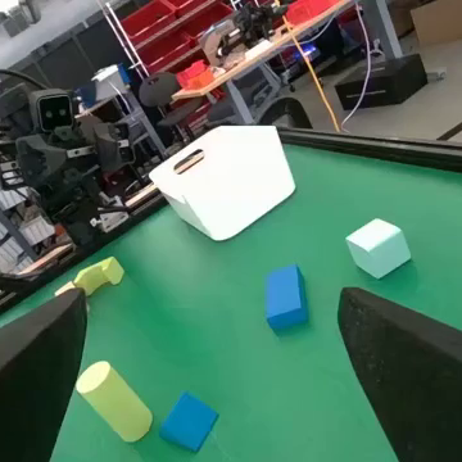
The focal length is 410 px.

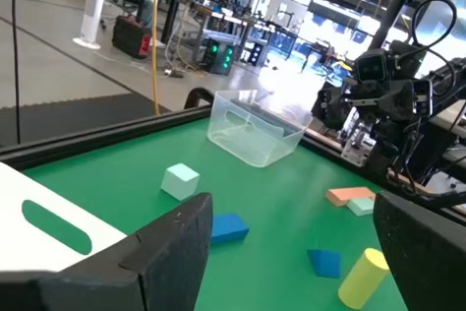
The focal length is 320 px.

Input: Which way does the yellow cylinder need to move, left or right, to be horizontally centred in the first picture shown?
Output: right
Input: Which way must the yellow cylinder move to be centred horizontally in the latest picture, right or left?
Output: left
